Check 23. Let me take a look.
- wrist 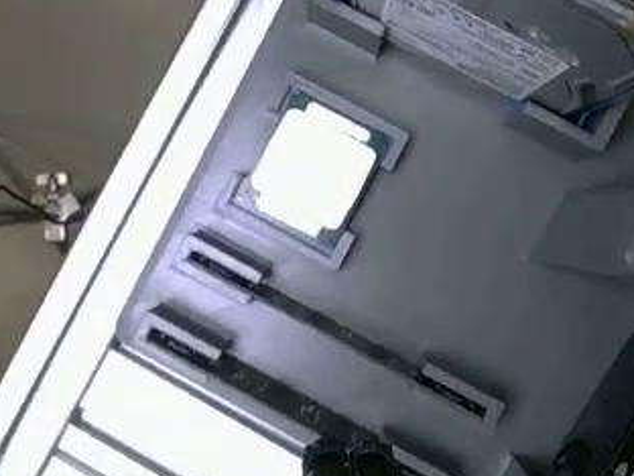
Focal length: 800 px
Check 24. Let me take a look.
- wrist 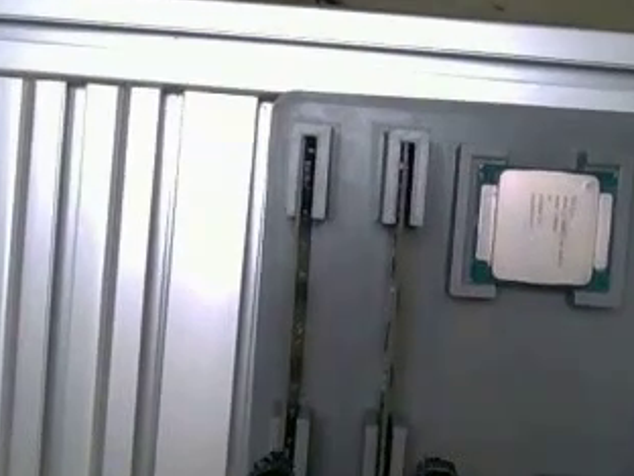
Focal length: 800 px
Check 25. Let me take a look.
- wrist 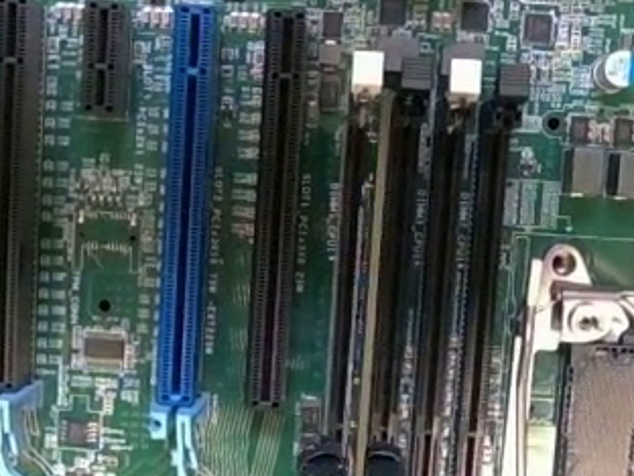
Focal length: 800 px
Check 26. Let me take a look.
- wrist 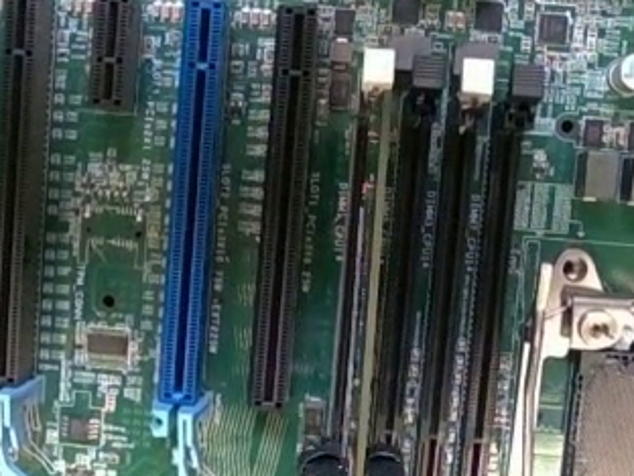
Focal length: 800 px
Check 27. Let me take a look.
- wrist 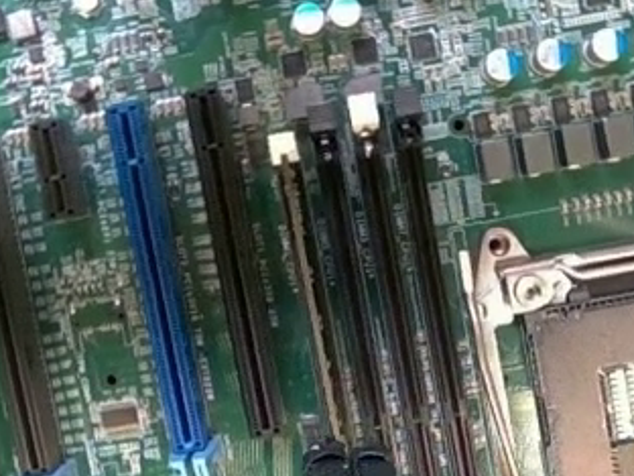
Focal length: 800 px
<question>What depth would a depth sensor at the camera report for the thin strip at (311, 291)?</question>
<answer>About 0.207 m</answer>
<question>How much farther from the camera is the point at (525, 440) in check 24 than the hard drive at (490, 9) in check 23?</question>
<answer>0.085 m</answer>
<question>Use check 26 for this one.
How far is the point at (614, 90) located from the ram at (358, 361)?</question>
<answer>About 0.085 m</answer>
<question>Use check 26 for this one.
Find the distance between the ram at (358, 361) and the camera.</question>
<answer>About 0.185 m</answer>
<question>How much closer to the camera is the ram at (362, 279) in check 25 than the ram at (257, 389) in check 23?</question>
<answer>0.138 m</answer>
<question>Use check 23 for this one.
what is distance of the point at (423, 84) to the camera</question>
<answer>About 0.340 m</answer>
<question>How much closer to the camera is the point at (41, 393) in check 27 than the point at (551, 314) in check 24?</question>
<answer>0.107 m</answer>
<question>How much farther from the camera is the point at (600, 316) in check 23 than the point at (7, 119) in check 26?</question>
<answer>0.160 m</answer>
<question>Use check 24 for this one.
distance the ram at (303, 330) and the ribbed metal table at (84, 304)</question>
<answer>About 0.090 m</answer>
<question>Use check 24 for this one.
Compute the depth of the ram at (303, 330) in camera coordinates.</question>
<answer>About 0.313 m</answer>
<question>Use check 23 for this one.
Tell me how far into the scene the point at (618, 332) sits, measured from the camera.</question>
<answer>About 0.337 m</answer>
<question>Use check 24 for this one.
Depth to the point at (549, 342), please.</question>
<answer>About 0.314 m</answer>
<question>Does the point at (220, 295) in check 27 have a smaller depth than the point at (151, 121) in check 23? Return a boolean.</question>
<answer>True</answer>
